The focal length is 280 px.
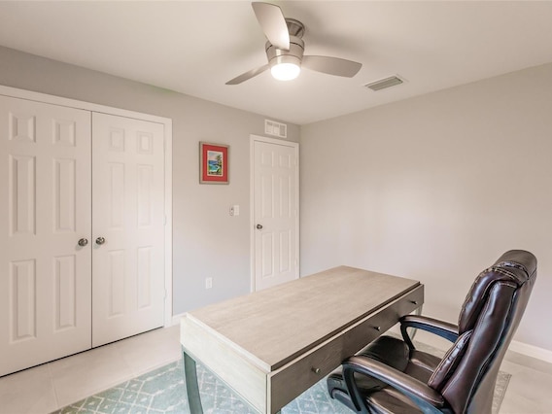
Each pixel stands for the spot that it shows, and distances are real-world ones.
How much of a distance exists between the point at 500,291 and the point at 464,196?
81.3 inches

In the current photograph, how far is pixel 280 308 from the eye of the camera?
1528mm

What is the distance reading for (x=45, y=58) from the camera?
7.14ft

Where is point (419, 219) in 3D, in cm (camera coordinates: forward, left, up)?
(296, -152, -13)

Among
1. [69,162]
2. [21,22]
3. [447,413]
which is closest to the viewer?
[447,413]

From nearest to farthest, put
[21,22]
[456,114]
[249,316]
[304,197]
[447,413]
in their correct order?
[447,413] → [249,316] → [21,22] → [456,114] → [304,197]

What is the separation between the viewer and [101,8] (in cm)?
161

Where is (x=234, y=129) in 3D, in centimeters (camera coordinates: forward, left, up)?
(337, 49, 93)

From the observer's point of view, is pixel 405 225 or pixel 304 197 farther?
pixel 304 197

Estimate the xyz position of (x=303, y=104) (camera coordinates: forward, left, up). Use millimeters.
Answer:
(3232, -321, 1180)

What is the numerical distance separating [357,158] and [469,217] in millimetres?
1380

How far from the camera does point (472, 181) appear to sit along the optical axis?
260 centimetres

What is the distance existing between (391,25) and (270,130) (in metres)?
2.18

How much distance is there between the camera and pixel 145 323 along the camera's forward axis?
2.74m

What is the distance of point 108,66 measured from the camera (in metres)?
2.31

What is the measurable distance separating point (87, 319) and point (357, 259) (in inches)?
112

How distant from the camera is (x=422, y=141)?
2926 mm

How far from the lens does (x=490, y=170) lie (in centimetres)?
251

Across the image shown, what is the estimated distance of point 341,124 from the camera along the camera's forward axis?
365 cm

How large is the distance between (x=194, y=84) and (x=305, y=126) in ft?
6.22

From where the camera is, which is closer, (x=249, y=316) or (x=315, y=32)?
(x=249, y=316)

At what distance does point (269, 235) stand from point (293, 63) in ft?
8.06

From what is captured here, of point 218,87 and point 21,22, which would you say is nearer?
point 21,22
